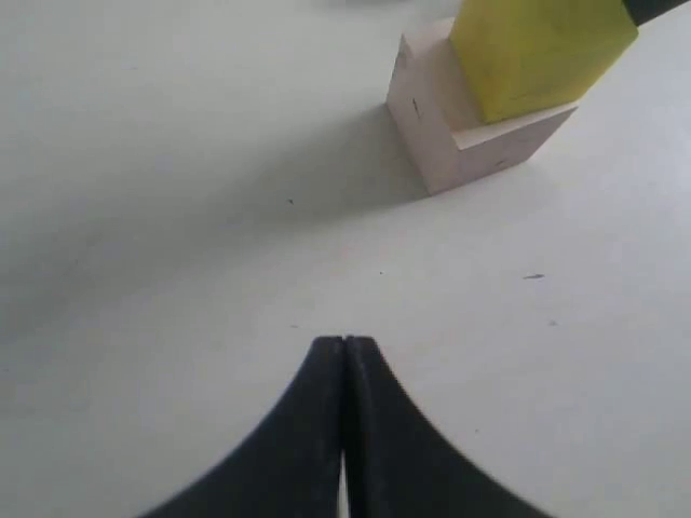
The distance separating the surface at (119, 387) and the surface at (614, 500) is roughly 30.5 cm.
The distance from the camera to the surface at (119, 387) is 32.4 cm.
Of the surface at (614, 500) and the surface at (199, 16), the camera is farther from the surface at (199, 16).
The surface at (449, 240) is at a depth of 36.1 cm.
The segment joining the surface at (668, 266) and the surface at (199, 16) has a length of 37.8 cm.
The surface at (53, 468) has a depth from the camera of 31.1 cm.
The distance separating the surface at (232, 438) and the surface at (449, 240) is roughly 18.7 cm.
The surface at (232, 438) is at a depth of 31.9 cm.
